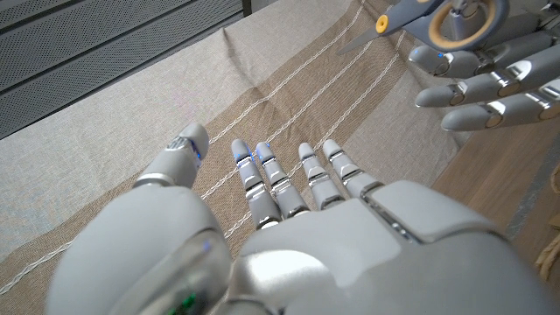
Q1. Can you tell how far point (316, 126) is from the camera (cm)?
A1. 59.5 centimeters.

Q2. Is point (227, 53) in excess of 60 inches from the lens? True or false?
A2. False.

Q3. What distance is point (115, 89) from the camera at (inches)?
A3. 23.1 inches.

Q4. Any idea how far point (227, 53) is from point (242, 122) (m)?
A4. 0.246 meters.

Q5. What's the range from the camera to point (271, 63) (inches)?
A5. 26.4 inches.

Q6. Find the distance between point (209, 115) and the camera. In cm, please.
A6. 58.0 centimeters.

